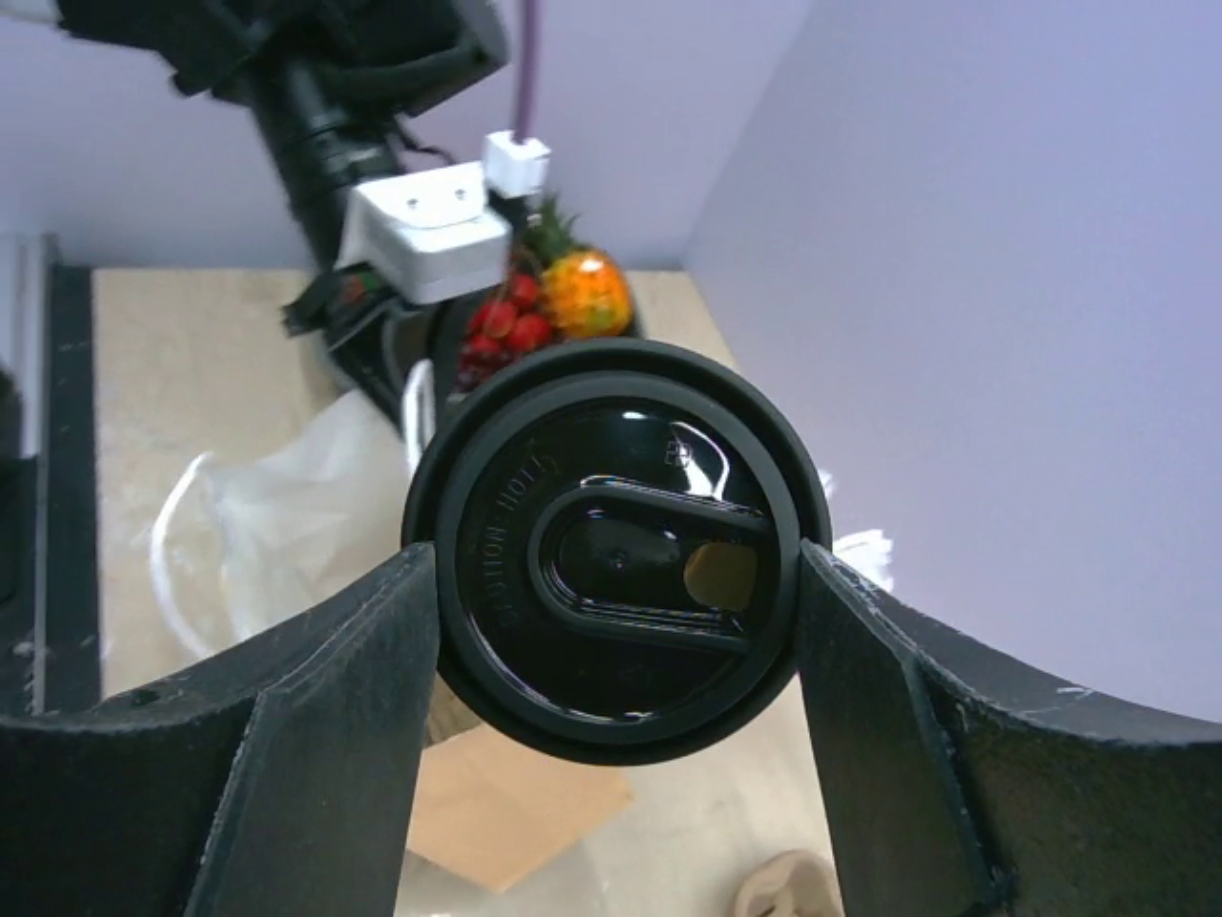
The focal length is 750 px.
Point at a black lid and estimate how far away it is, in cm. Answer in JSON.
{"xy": [617, 526], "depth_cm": 15.0}
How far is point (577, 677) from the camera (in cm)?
14.8
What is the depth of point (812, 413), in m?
0.880
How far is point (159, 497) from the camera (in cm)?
63.7
